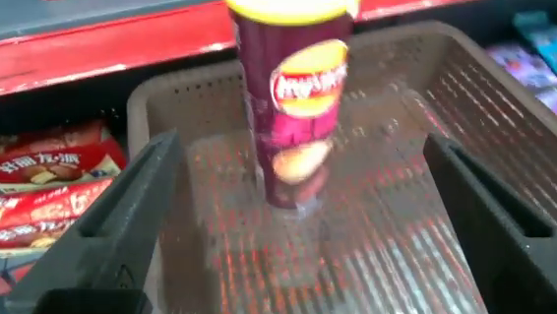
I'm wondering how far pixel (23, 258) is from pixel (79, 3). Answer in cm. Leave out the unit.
51.3

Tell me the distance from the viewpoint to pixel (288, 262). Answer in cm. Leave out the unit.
30.9

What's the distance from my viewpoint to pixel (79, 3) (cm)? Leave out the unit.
24.2

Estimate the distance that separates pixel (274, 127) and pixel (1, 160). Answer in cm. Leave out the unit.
58.4

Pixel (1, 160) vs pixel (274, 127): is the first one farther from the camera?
Yes

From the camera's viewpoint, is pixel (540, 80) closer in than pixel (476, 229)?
No

